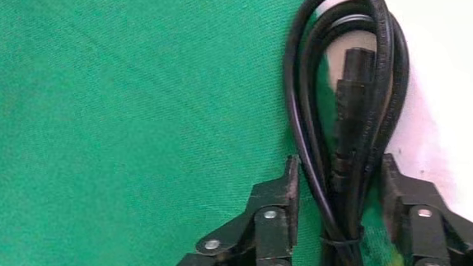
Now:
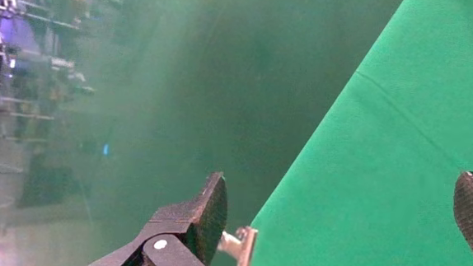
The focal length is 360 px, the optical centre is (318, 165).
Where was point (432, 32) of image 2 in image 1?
out of view
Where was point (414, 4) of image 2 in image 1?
out of view
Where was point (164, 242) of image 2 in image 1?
on the gripper
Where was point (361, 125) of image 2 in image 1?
[10, 28]
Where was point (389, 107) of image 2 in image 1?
out of view
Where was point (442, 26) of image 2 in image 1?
out of view
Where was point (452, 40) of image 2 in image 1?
out of view
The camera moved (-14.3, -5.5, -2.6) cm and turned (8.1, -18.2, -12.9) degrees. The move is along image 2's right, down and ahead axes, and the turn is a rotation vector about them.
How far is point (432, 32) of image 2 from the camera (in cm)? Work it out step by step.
In image 1: out of view, so can't triangulate
Depth ≈ 29.1 cm
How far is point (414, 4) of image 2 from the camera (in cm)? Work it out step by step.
In image 1: out of view, so can't triangulate
Depth ≈ 30.0 cm
